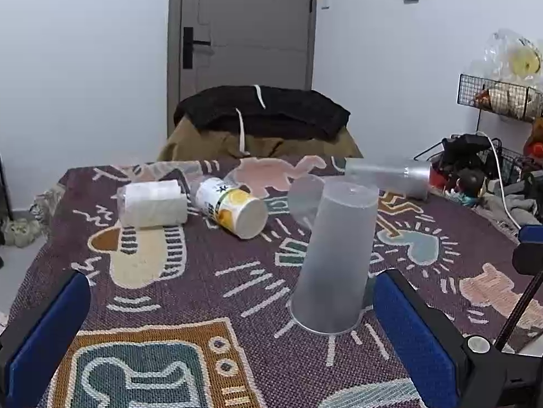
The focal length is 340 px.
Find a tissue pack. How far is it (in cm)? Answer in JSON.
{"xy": [152, 202], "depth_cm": 49.3}
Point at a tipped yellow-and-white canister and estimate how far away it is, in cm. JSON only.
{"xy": [232, 211], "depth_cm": 47.9}
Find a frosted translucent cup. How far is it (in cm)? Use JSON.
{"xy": [334, 258], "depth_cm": 29.7}
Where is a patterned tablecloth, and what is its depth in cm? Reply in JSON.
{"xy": [171, 368], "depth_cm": 26.9}
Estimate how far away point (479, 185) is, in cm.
56.6
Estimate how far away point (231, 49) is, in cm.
186.2
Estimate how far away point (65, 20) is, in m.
1.55
